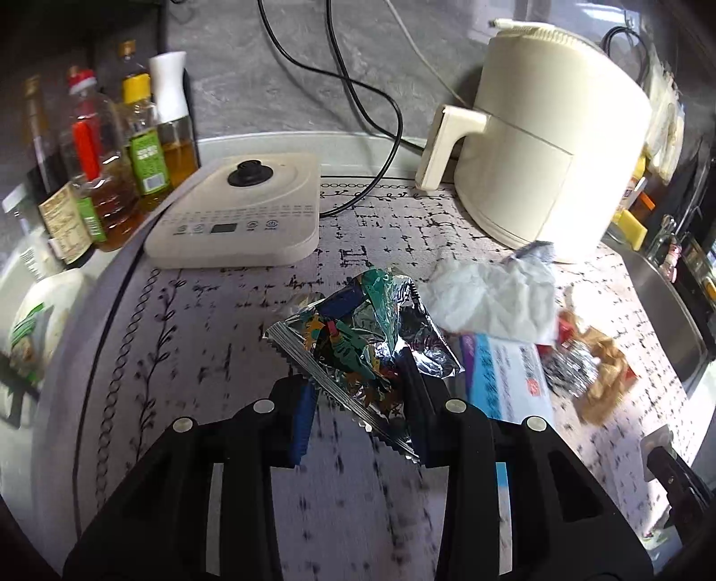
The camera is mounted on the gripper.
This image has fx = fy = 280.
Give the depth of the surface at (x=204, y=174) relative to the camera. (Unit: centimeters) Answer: About 29.9cm from the camera.
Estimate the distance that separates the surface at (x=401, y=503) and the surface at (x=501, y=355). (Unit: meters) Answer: Around 0.113m, point to point.
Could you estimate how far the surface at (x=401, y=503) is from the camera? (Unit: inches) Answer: Somewhere near 4.5in.
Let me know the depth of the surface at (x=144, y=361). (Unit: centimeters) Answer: Maybe 15.3cm.
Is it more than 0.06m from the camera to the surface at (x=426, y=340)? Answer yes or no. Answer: yes
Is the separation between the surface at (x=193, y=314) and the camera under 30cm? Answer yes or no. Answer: yes
